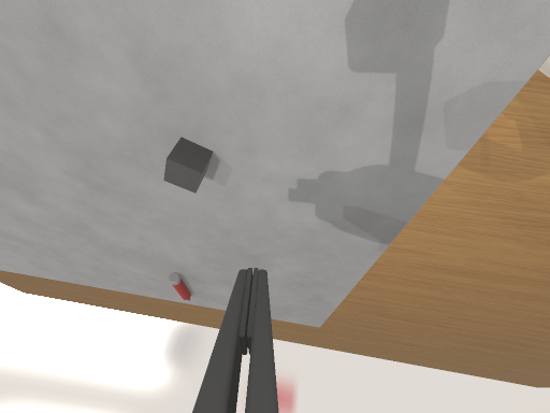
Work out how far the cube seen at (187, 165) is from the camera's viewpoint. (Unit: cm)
16.1 cm
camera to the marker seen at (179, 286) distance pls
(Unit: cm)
39.5 cm
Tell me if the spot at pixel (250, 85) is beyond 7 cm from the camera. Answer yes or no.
yes
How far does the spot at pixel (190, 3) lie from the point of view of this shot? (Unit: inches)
4.4 in
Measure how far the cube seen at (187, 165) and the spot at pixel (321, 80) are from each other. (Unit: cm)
9.9 cm
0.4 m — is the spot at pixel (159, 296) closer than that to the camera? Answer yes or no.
no
